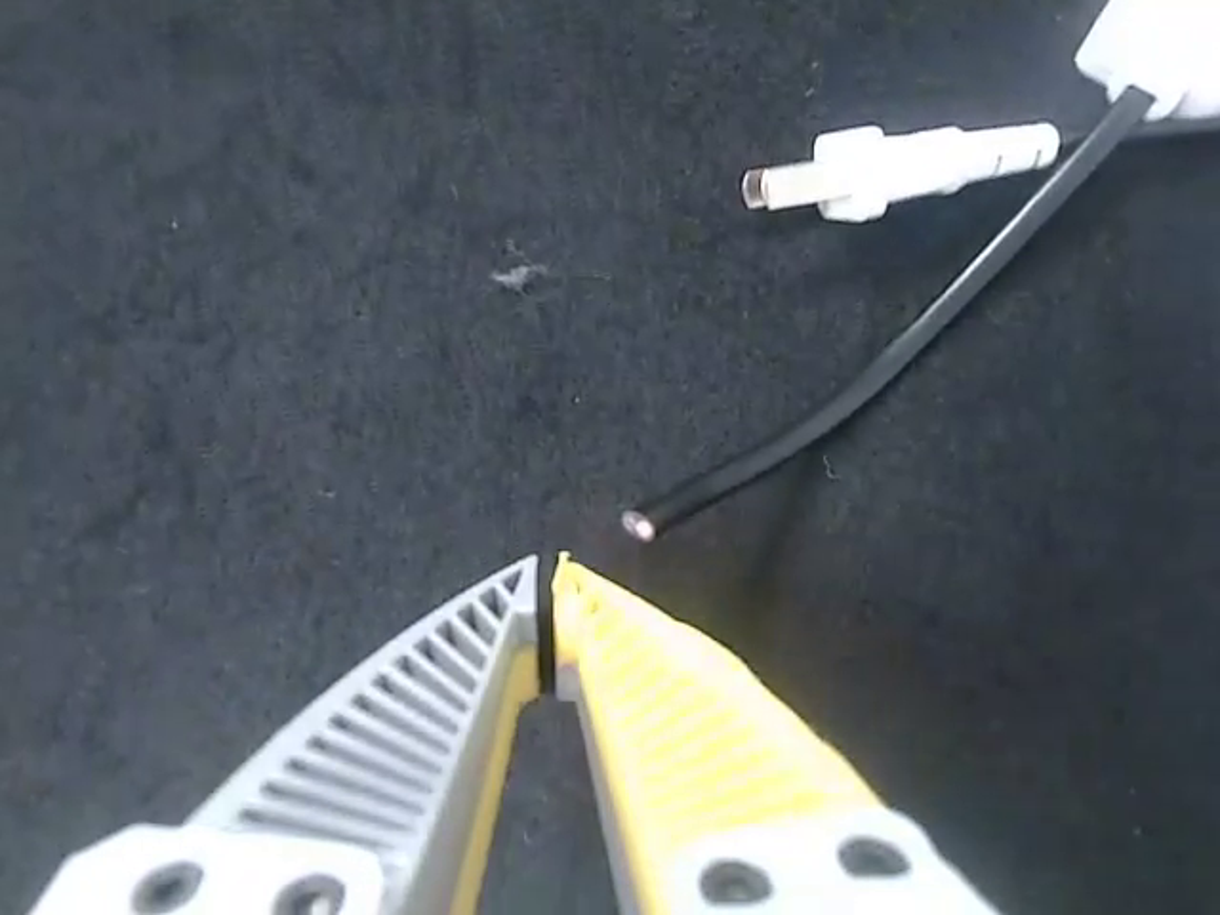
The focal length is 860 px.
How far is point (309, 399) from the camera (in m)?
0.161
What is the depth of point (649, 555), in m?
0.149
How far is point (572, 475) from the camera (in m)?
0.154
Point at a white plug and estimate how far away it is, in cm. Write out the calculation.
Position in the image: (862, 170)
Edge pixels: (744, 196), (1059, 137)
Span in the image = sqrt((1059 - 744)**2 + (196 - 137)**2) = 320 px
Physical span ~ 5.4 cm
Distance = focal length * physical span / span in the image = 860 * 5.4 / 320 = 14.5 cm
